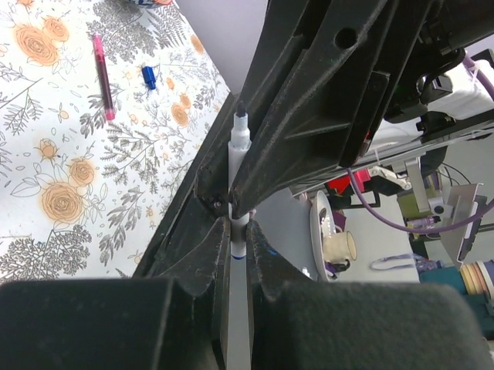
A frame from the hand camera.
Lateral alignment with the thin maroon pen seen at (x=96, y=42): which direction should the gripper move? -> left
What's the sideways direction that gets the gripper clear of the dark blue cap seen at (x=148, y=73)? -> right
